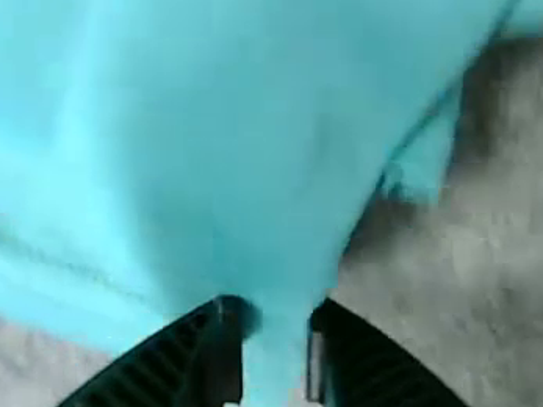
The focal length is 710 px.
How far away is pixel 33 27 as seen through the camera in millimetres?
116

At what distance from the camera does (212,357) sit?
0.12 meters

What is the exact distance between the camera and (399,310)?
140mm

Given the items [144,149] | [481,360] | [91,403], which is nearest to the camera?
[91,403]

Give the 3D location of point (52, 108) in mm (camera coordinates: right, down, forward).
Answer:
(-37, -16, 121)

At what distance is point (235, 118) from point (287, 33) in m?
0.02

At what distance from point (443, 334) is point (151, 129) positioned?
7.1cm

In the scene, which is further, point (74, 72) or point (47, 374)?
point (47, 374)

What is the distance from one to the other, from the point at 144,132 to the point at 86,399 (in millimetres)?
44

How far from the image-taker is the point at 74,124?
0.397 ft

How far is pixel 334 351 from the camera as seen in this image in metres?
0.11

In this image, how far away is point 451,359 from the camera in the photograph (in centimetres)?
14.4

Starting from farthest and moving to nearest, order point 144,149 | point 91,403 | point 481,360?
1. point 481,360
2. point 144,149
3. point 91,403

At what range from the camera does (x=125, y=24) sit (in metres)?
0.11

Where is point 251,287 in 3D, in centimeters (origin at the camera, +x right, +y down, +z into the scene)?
(-0.4, 1.5, 13.1)

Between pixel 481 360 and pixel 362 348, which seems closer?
pixel 362 348

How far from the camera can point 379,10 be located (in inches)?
4.31

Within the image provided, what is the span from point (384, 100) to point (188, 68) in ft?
0.10

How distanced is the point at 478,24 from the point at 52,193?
77 mm

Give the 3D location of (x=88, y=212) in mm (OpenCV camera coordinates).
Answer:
(-32, 2, 126)

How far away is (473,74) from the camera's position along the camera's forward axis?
0.12 m

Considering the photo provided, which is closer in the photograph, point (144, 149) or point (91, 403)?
point (91, 403)
